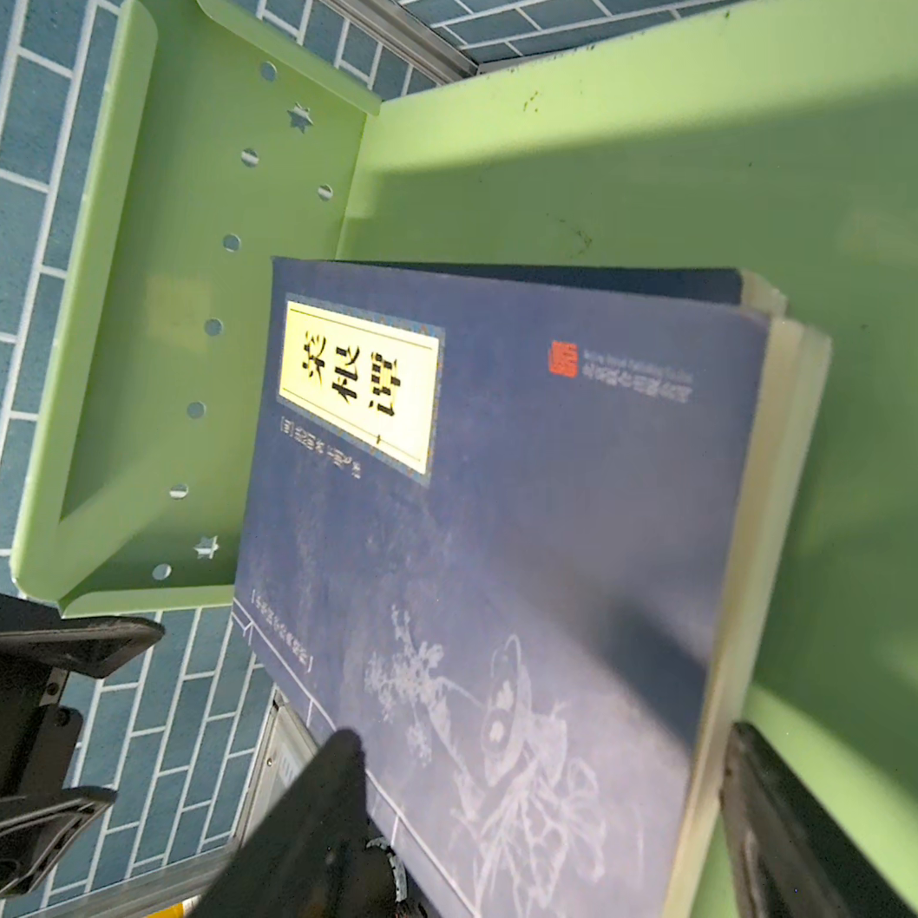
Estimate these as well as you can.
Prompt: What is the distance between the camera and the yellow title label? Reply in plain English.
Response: I'd say 0.163 m.

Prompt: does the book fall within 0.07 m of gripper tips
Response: yes

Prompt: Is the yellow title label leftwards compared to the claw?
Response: yes

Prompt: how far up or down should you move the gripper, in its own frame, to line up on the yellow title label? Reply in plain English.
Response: Shift 0.026 m up to line up.

